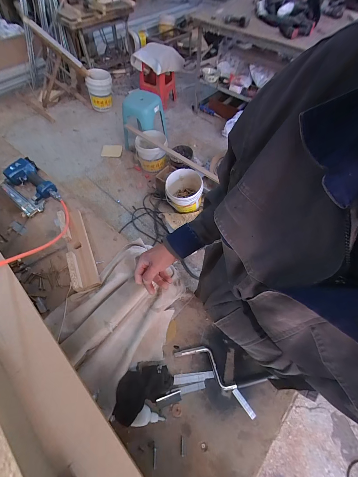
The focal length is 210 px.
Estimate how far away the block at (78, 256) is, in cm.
67.1
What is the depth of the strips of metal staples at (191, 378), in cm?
51.3
